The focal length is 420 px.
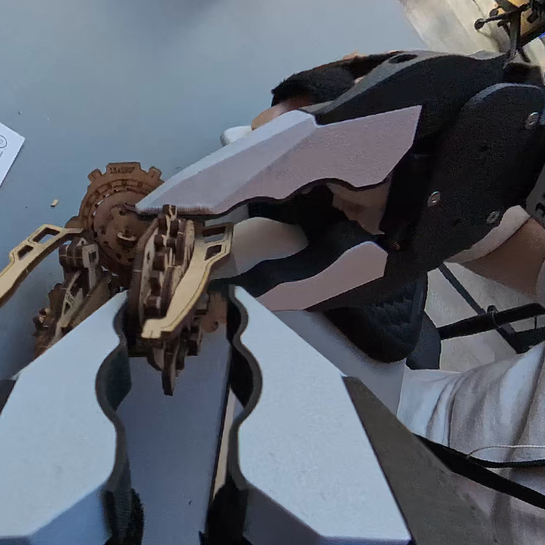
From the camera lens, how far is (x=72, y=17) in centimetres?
23.0

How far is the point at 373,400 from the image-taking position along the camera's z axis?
0.09m

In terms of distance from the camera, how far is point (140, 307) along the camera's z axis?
0.11 m

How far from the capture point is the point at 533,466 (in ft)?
1.07

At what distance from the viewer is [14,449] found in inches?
2.56

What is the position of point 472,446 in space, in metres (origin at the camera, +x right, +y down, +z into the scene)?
(0.152, 0.144, 0.361)

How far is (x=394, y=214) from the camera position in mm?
200

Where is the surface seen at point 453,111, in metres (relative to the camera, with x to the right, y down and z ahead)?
(0.059, -0.054, 0.176)

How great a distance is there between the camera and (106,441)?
70 mm

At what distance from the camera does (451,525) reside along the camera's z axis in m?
0.07

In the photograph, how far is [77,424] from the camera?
0.07 meters
